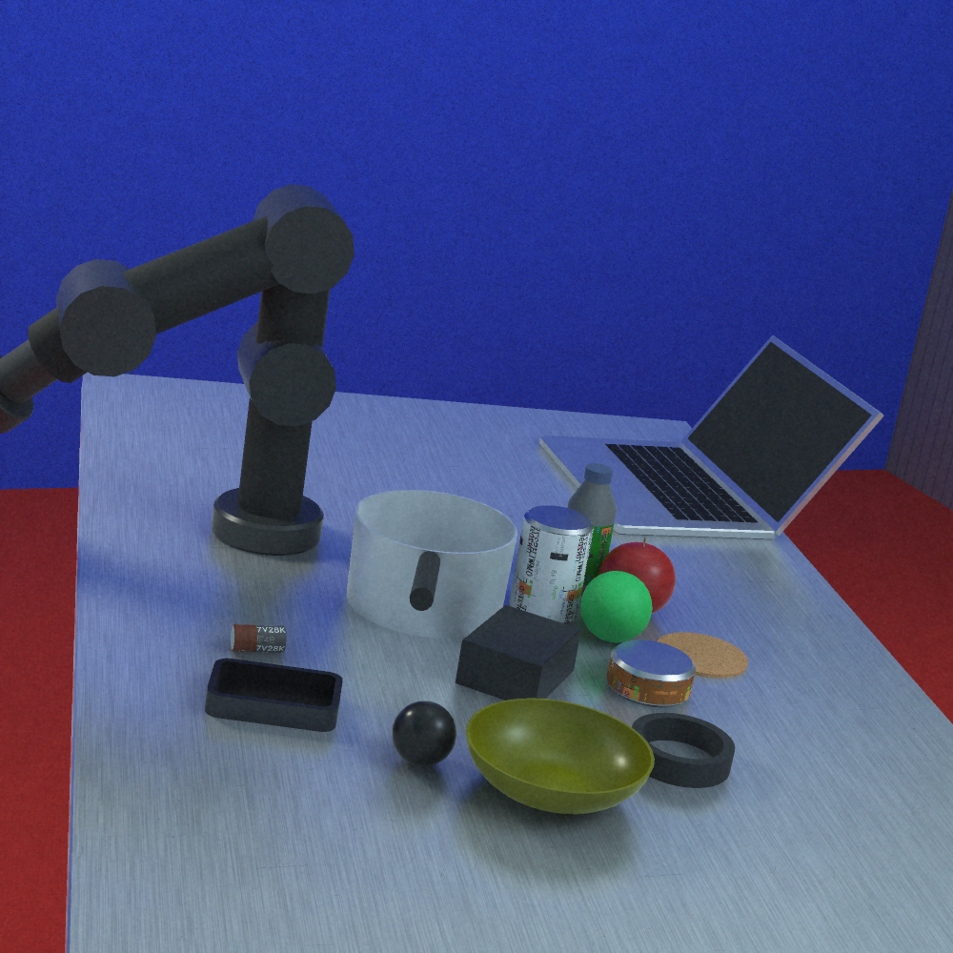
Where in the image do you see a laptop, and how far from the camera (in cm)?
(732,455), 240.8 cm

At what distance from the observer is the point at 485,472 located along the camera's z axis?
2321 mm

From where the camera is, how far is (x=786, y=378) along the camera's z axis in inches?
94.99

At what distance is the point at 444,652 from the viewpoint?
1805mm

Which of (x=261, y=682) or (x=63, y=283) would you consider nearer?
(x=261, y=682)

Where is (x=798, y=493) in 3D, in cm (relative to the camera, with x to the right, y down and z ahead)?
(40.0, 2.1, 225.1)

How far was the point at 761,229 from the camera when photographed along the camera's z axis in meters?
4.703

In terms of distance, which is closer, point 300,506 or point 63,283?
point 63,283

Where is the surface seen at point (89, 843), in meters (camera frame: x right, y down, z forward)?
(-0.298, 0.283, 1.393)

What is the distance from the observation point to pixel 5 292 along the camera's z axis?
12.822 feet

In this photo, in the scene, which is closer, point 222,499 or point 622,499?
point 222,499

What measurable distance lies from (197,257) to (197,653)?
40.2cm

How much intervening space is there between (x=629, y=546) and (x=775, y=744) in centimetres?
31.0

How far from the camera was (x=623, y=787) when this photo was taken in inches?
59.46

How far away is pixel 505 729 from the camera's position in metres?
1.622

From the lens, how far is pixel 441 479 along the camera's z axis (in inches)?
89.35

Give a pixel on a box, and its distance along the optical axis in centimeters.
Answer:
[517,655], 171.4 centimeters

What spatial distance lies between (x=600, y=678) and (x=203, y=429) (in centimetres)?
74.1

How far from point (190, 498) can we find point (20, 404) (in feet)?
0.939
